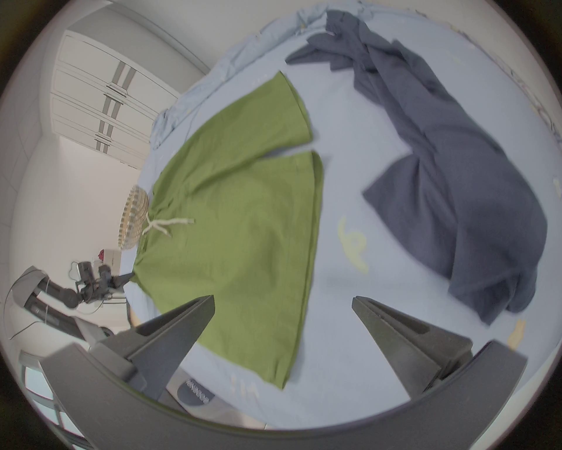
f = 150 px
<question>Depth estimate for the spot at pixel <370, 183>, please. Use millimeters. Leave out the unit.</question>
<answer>131</answer>
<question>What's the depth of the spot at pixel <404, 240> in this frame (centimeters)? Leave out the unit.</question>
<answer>10.2</answer>
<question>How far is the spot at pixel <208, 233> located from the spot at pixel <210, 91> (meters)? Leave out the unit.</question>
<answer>0.660</answer>
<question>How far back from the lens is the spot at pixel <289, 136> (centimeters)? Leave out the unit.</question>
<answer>17.8</answer>
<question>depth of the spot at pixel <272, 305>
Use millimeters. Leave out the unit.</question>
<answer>145</answer>
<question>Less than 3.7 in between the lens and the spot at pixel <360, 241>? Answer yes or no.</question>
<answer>No.</answer>
